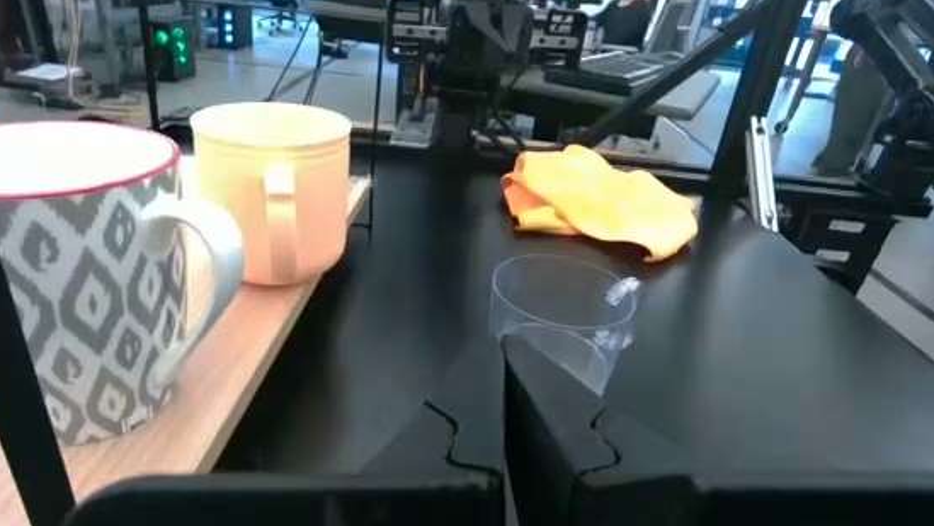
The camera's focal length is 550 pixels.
width (the cup at column 273, row 145): 8.0 cm
deeper object, the cup at column 273, row 145 vs the white patterned mug at column 77, row 179: The cup
real distance the cup at column 273, row 145 to the white patterned mug at column 77, row 179: 12.3 cm
